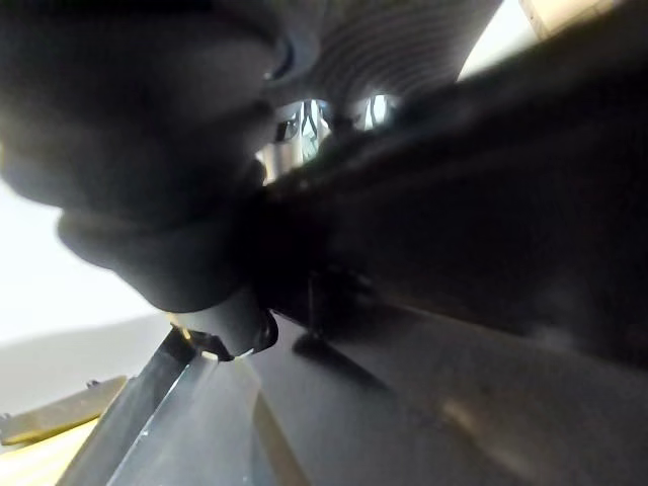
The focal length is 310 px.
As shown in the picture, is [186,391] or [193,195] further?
[186,391]

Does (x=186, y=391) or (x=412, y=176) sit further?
(x=186, y=391)

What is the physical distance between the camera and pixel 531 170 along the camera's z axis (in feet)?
0.206

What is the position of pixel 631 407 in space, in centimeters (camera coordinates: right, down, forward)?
(6.6, 3.1, 6.1)

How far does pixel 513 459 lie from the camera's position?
0.071m

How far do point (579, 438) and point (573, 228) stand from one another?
4.6 cm

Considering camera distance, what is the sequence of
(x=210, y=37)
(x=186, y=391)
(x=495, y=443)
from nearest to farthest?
(x=210, y=37) → (x=495, y=443) → (x=186, y=391)

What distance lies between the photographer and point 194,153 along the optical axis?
2.39 inches

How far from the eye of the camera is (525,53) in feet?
0.174

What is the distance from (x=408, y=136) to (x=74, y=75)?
0.208ft

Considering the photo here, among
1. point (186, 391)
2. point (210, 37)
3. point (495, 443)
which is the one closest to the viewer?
point (210, 37)

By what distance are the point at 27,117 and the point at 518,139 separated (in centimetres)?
9.1

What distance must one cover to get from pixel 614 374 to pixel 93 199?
0.387 feet

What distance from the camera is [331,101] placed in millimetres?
70

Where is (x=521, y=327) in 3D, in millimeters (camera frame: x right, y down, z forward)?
(53, 18, 77)

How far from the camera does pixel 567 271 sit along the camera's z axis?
67mm

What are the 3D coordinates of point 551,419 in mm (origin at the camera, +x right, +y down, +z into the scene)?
(55, 38, 69)

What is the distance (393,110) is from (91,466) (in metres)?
0.183

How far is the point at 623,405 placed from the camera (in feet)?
0.204

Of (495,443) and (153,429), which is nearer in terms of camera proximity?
(495,443)

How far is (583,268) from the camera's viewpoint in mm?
65

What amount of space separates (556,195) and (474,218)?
0.016 m

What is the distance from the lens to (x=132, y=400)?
0.481 feet
